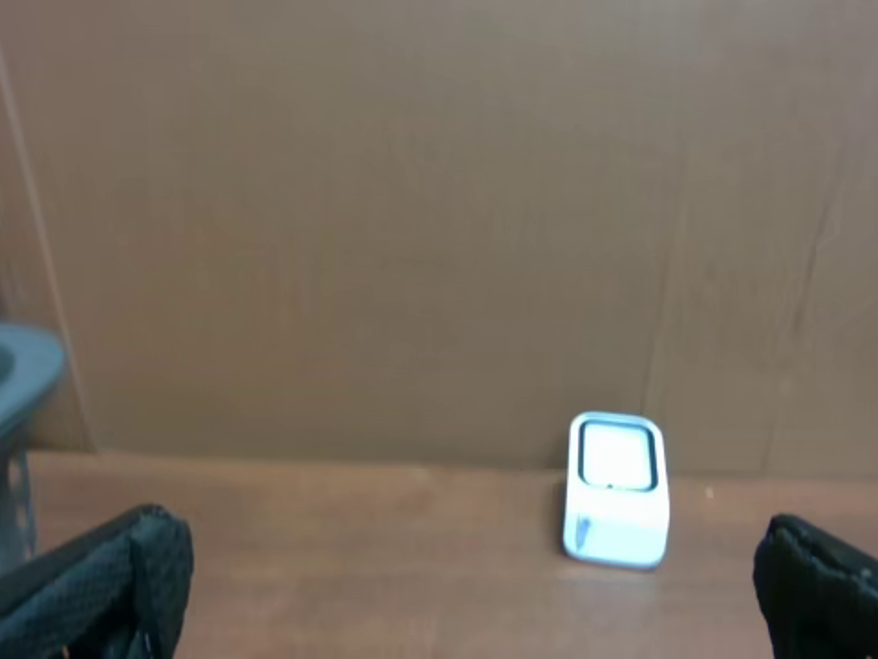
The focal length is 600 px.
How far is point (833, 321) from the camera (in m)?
0.598
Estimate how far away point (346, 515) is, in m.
0.587
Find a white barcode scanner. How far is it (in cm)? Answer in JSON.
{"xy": [617, 475], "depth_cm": 53.9}
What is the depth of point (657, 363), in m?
0.624
